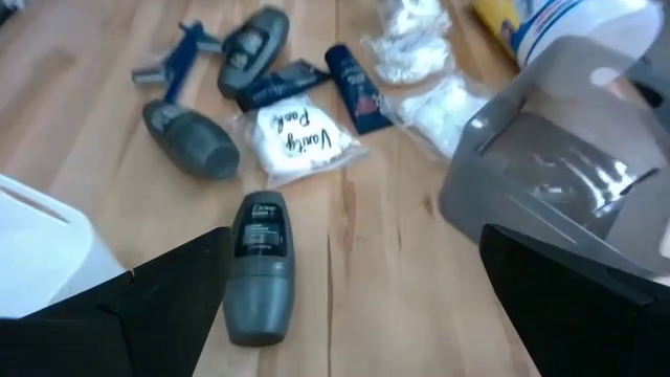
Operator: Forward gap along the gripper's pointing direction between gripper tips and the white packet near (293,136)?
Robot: 0.182 meters
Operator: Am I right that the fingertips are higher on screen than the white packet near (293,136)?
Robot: no
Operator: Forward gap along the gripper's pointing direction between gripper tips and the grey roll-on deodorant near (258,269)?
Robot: 0.075 meters
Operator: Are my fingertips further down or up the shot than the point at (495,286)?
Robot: up
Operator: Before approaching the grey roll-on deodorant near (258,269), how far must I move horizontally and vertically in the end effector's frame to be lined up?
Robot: left 0.055 meters, down 0.061 meters
